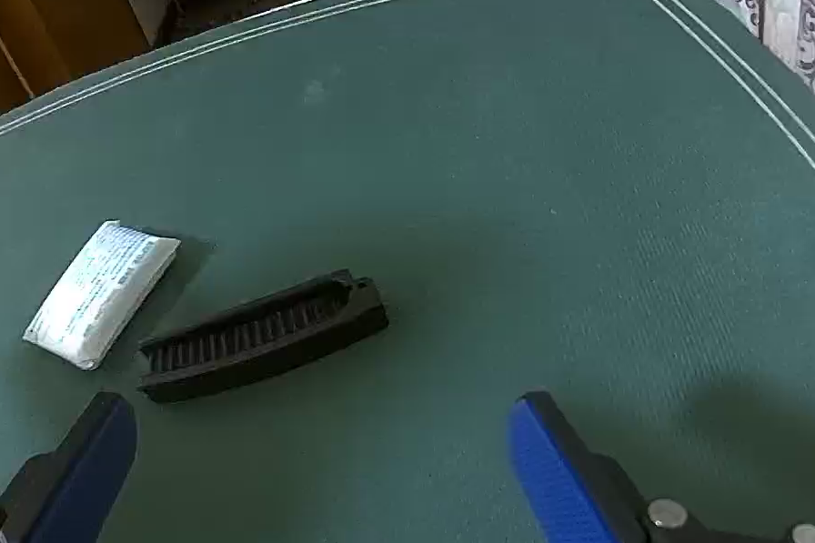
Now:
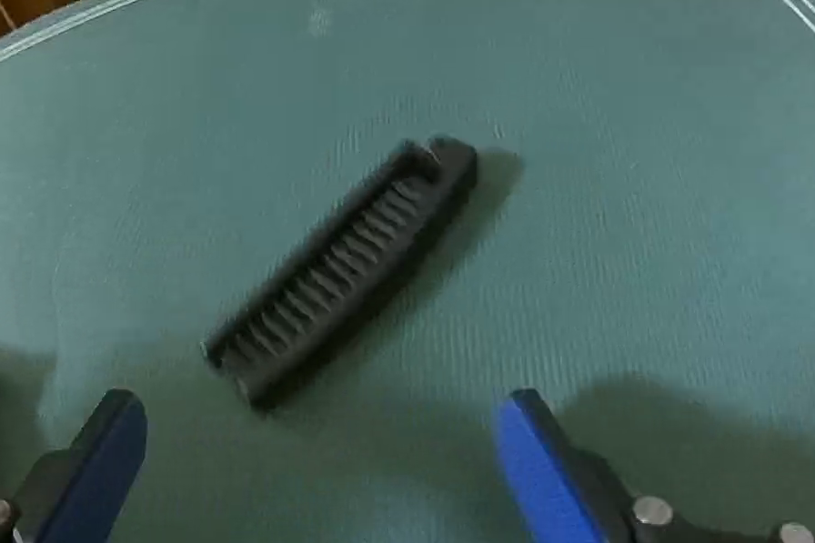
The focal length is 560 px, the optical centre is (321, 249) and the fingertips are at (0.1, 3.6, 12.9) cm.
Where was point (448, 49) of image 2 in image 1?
[419, 111]
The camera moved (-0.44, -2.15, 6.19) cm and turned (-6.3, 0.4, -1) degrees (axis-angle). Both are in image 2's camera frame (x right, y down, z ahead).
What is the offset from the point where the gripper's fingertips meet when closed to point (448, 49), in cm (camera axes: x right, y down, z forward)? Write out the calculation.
Same point in image 1: (419, 111)
Lens distortion: too large to triangulate
Depth ≈ 22.7 cm
Right of the camera ≈ 5.5 cm
Down from the camera ≈ -8.6 cm
Offset = (right, down, depth) − fingertips = (5.5, -8.6, 22.7) − (0.1, 3.6, 12.9) = (5.4, -12.2, 9.8) cm
Would closing now pinch that exact spot? no
